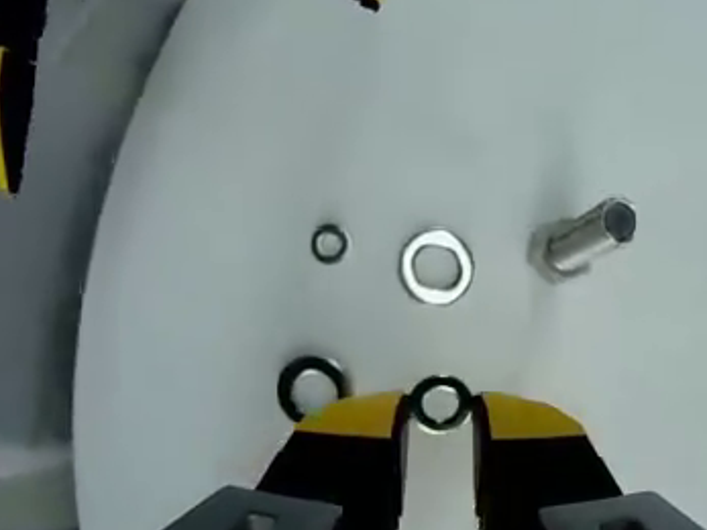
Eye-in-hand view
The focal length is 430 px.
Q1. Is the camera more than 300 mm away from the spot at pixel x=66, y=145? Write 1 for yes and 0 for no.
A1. 0

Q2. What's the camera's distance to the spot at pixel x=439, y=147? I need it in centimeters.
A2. 20.9 cm

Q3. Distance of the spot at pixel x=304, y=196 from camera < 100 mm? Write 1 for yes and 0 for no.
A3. 0

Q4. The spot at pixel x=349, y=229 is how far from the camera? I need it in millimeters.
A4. 207 mm

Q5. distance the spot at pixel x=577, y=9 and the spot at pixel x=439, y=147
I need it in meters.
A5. 0.143 m

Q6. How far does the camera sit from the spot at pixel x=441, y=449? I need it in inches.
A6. 7.4 in

